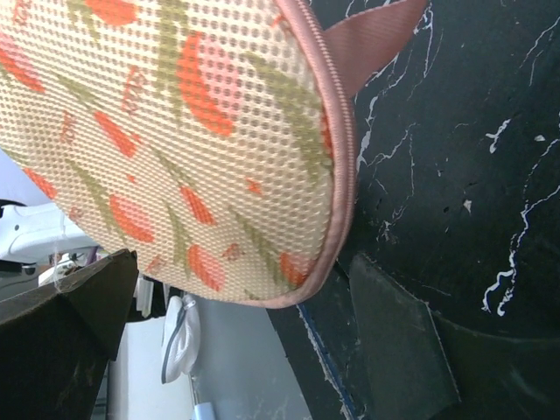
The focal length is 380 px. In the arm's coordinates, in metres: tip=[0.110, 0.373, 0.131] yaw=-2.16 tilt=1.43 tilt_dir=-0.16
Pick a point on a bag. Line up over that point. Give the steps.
Bag: at (163, 105)
Spot straight below the gripper: (463, 266)
Error right in the image ≈ 0.027 m (measured in the arm's xy plane; from this camera angle, the point appears left of the landing spot)
Error up in the image ≈ 0.047 m
Image right, in the arm's axes = (cos(yaw), sin(yaw)) = (cos(-2.16), sin(-2.16)) = (-0.556, -0.831)
Image up, in the arm's axes = (-sin(yaw), cos(yaw)) = (0.831, -0.556)
Move = error right × image right + error up × image up = 0.027 × (-0.556, -0.831) + 0.047 × (0.831, -0.556) = (0.024, -0.049) m
Target = tip + move = (0.110, 0.373) + (0.024, -0.049) = (0.134, 0.324) m
Length of the move = √(0.024² + (-0.049)²) = 0.055 m
Already lined up (within 0.02 m)? 0.055 ≥ 0.02, so no
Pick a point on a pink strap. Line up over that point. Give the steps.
Pink strap: at (367, 39)
Spot straight below the gripper: (463, 266)
Error right in the image ≈ 0.060 m (measured in the arm's xy plane; from this camera angle, the point appears left of the landing spot)
Error up in the image ≈ 0.062 m
Image right, in the arm's axes = (cos(yaw), sin(yaw)) = (cos(-2.16), sin(-2.16)) = (-0.556, -0.831)
Image up, in the arm's axes = (-sin(yaw), cos(yaw)) = (0.831, -0.556)
Move = error right × image right + error up × image up = 0.060 × (-0.556, -0.831) + 0.062 × (0.831, -0.556) = (0.018, -0.084) m
Target = tip + move = (0.110, 0.373) + (0.018, -0.084) = (0.128, 0.289) m
Length of the move = √(0.018² + (-0.084)²) = 0.086 m
Already lined up (within 0.02 m)? 0.086 ≥ 0.02, so no
